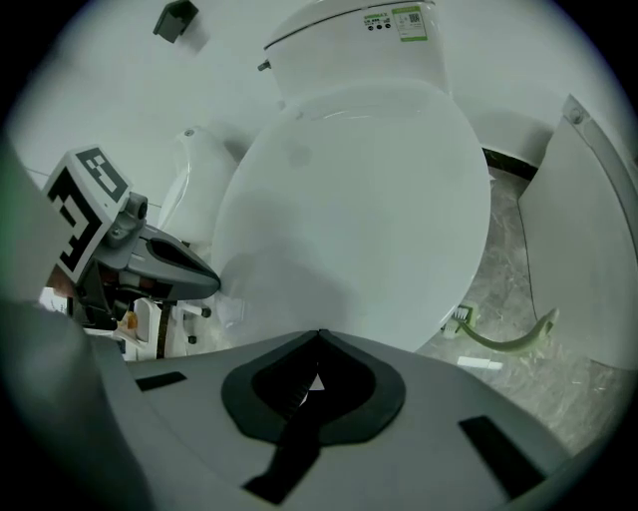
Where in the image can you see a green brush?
(502, 344)

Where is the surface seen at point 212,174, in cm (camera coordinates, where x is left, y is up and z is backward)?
(58.4, 46.2, -66.0)

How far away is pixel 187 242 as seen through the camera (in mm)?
797

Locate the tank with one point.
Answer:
(350, 35)

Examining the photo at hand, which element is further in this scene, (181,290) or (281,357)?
(181,290)

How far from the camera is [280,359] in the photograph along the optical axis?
6.7cm

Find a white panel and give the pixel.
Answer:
(582, 249)

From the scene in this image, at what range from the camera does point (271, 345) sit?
0.267 ft

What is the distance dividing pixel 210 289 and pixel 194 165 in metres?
0.84

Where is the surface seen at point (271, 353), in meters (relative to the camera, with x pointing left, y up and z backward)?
(0.026, -0.051, -0.071)

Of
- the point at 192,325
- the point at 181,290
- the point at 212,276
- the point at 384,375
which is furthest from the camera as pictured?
the point at 192,325

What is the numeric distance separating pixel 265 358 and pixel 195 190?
92.7 cm

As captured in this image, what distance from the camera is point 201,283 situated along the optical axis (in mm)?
125

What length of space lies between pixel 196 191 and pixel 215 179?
0.412 feet

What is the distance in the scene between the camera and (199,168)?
58.9 centimetres

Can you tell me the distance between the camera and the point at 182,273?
0.11 meters

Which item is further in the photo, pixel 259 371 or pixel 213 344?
pixel 213 344

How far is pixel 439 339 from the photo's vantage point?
0.37 metres

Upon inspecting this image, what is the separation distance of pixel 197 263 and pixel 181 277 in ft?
0.13

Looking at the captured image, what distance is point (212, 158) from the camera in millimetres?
626
